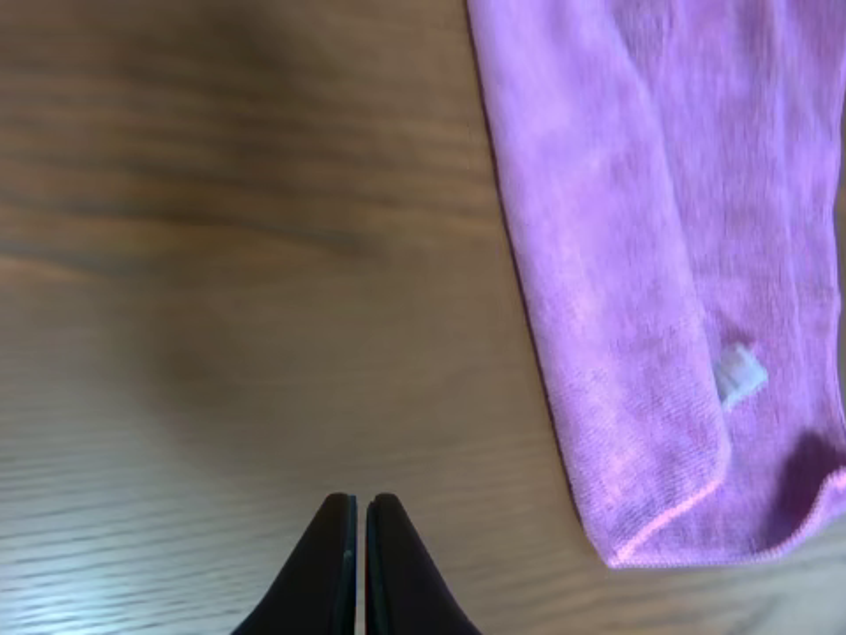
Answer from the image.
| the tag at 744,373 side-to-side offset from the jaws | Right: 7.2in. |
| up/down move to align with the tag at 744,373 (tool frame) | Down: 2.8in. |
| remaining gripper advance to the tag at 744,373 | 6.4in. |
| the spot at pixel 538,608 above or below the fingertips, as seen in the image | Below. |
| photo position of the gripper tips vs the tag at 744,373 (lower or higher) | Lower. |
